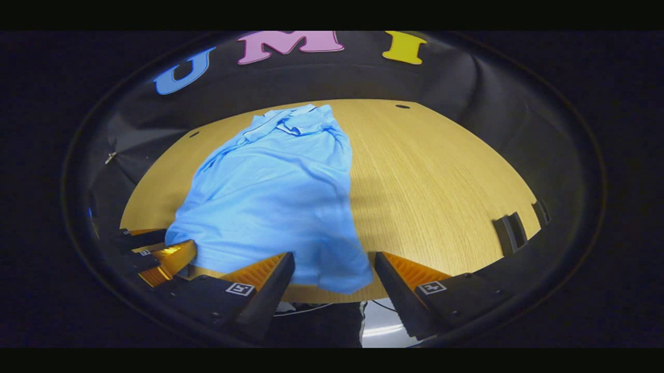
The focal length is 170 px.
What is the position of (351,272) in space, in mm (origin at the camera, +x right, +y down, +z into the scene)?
(18, 92, 145)

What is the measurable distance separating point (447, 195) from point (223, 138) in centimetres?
63.2

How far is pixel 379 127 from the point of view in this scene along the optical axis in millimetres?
388

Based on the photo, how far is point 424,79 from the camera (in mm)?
506

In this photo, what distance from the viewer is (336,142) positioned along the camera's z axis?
12.80 inches

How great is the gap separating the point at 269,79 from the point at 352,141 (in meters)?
0.569

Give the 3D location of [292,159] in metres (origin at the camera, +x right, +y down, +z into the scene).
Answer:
(-0.072, -0.064, 0.285)

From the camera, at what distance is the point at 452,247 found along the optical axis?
15.2 centimetres

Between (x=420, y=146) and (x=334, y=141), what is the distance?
7.47 inches

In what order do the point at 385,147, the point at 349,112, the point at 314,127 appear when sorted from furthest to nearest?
the point at 349,112 > the point at 314,127 > the point at 385,147

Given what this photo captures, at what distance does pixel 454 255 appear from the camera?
0.144 metres

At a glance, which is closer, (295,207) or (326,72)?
(295,207)

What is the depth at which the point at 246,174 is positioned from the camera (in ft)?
0.871

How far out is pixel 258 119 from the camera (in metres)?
0.413

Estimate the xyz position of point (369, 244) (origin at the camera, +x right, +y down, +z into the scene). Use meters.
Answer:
(0.040, 0.068, 0.170)

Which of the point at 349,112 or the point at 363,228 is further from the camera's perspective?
the point at 349,112

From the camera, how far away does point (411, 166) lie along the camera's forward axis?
265mm

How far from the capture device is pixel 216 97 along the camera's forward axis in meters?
0.486

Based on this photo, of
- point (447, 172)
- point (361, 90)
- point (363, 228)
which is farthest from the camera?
point (361, 90)

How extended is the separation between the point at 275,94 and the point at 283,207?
0.677 m

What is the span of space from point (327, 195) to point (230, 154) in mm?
275
